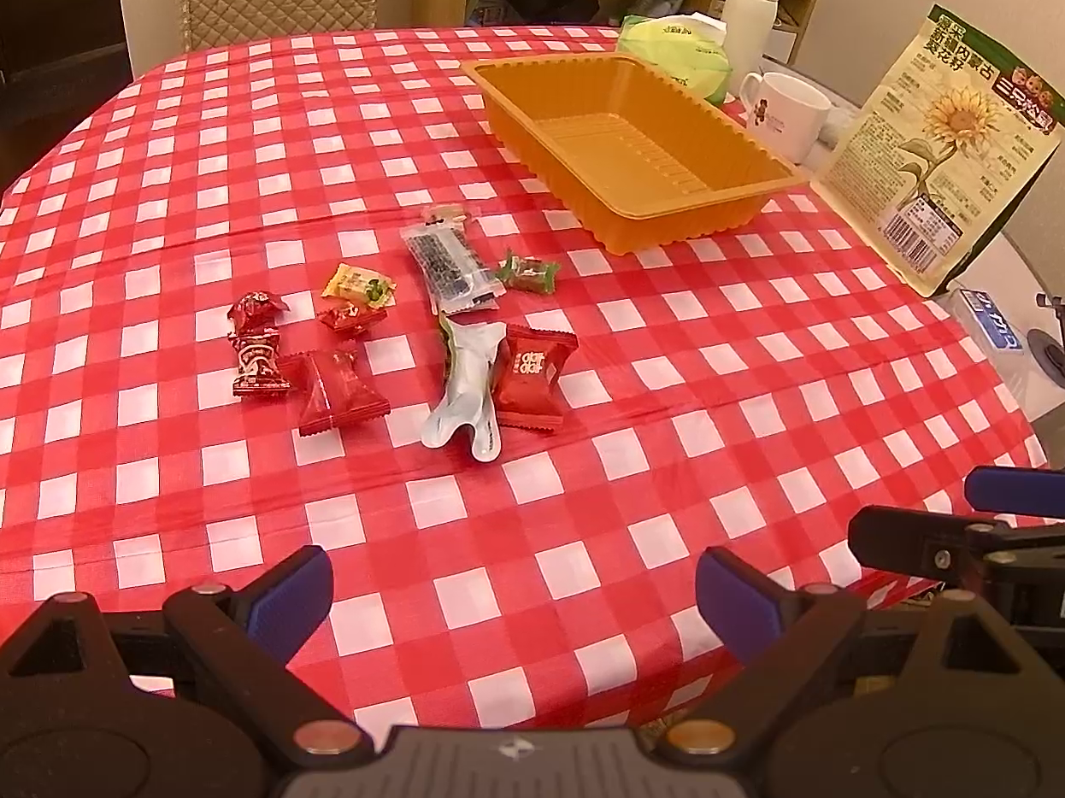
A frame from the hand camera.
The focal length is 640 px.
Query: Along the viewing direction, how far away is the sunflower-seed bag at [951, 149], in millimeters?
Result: 478
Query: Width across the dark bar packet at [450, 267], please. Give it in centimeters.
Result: 3.9
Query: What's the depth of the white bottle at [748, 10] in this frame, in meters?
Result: 0.654
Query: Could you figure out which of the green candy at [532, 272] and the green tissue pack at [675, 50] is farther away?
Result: green tissue pack
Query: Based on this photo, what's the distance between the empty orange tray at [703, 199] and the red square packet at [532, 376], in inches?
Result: 7.8
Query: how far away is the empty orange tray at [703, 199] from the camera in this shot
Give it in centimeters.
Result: 44.1
